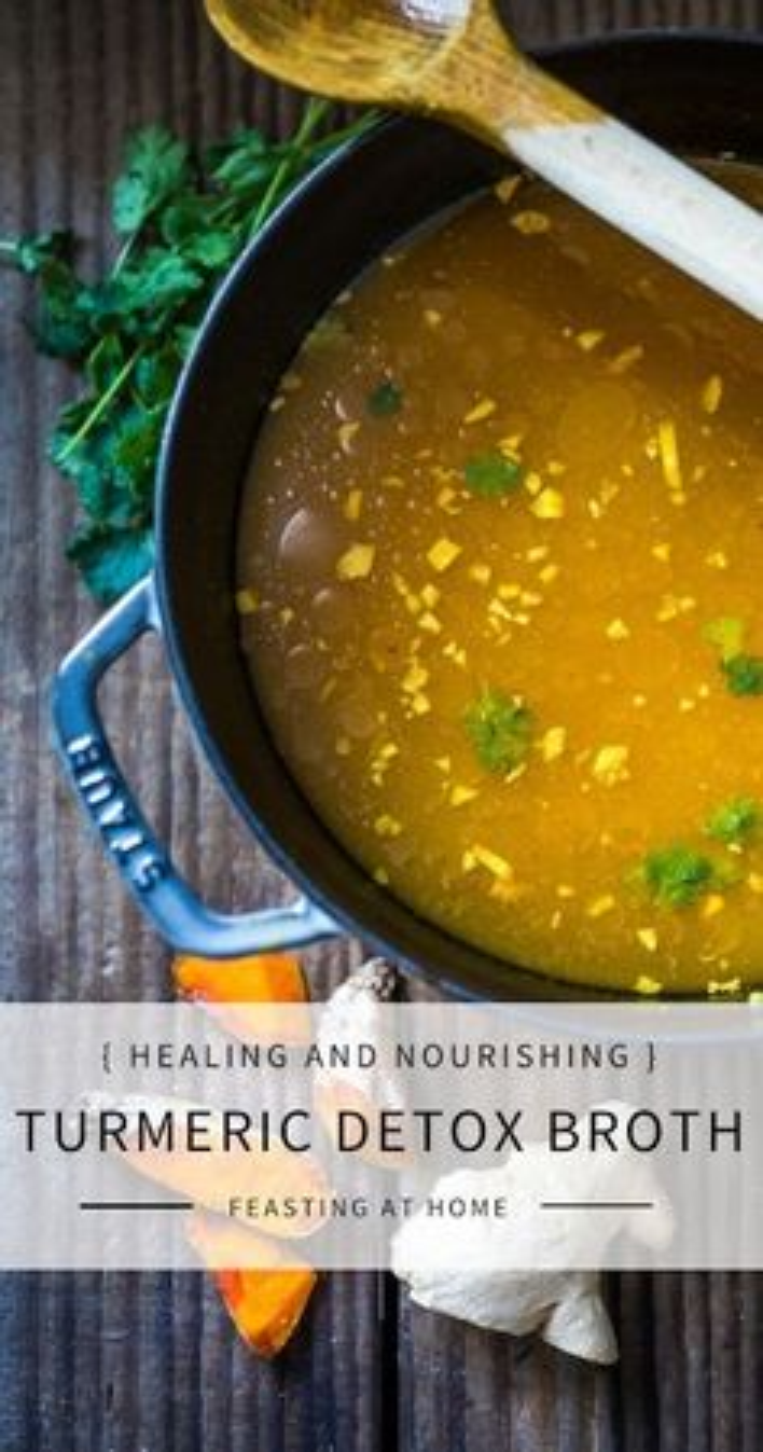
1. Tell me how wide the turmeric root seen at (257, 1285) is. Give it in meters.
0.023 meters.
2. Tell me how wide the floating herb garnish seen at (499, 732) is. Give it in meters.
0.017 meters.
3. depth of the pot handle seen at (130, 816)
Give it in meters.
0.925 meters.
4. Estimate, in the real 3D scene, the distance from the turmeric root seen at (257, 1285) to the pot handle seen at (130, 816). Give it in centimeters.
16.4 centimeters.
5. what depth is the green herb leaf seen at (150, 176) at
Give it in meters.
1.000 meters.
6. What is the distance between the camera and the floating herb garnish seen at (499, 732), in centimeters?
94.8 centimeters.
